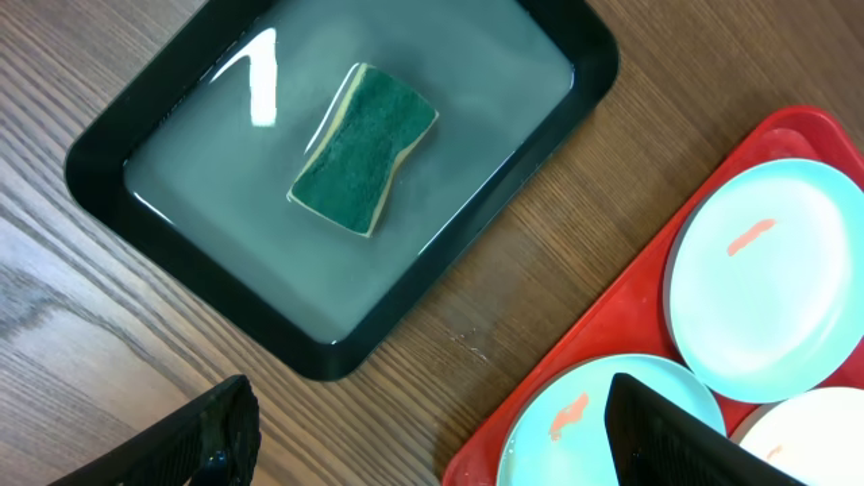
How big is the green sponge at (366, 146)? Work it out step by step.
Real span ~ 8.8 cm
Edge pixels: (327, 218), (402, 82)
Apparent span = sqrt((402 - 327)**2 + (218 - 82)**2) = 155 px
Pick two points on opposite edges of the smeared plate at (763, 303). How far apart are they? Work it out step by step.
Real span ~ 18.3 cm
Edge pixels: (764, 164), (764, 401)
Apparent span = 401 - 164 = 237 px
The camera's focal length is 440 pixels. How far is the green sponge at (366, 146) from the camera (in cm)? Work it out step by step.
Distance from the camera = focal length * real span / apparent span = 440 * 8.8 / 155 = 25.0 cm
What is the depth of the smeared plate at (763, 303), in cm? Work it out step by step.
Distance from the camera = focal length * real span / apparent span = 440 * 18.3 / 237 = 34.0 cm
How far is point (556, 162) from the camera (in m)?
0.30
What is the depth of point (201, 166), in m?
0.26
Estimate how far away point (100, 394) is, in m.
0.28
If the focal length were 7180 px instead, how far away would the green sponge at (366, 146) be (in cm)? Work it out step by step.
Distance from the camera = focal length * real span / apparent span = 7180 * 8.8 / 155 = 407.6 cm
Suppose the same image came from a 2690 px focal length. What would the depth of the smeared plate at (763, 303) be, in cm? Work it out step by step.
Distance from the camera = focal length * real span / apparent span = 2690 * 18.3 / 237 = 207.7 cm
